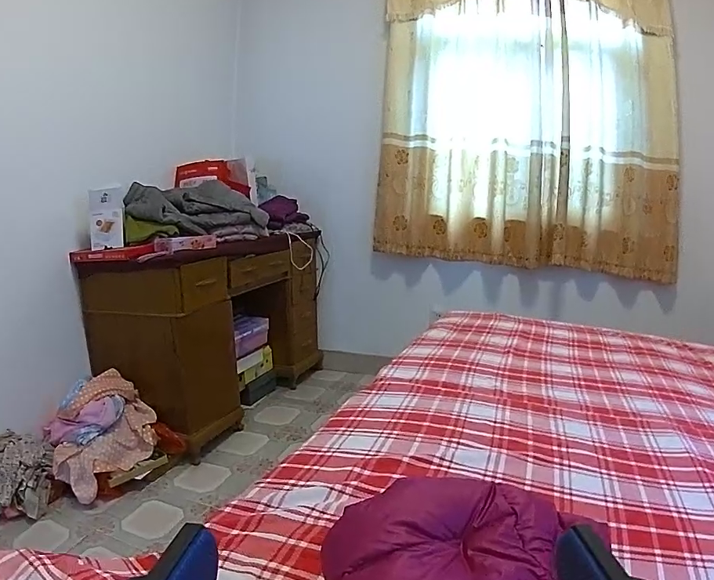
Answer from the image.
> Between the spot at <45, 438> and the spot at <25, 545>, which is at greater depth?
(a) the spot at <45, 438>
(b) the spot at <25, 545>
a
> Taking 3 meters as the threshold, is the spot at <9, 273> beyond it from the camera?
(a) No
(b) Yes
a
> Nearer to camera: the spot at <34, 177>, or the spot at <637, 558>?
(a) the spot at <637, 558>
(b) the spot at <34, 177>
a
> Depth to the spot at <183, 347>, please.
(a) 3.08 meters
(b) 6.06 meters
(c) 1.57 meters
c
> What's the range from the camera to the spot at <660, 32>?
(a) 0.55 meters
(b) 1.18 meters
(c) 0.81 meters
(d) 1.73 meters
d
